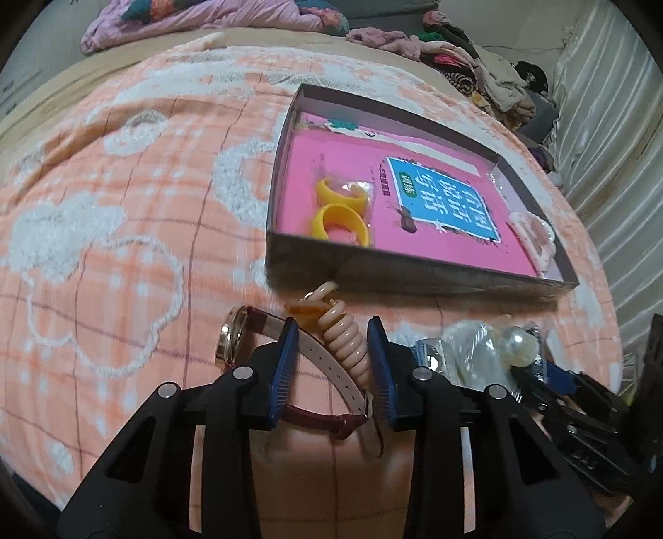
Let me know the depth of pixel <165, 210>. (in cm) 14.1 centimetres.
Let me know the depth of pixel <142, 265>. (in cm) 11.6 centimetres.
Let me know the depth of pixel <254, 131>. (in cm) 21.0 centimetres.
Let me know the depth of pixel <369, 221>. (in cm) 18.0 centimetres.
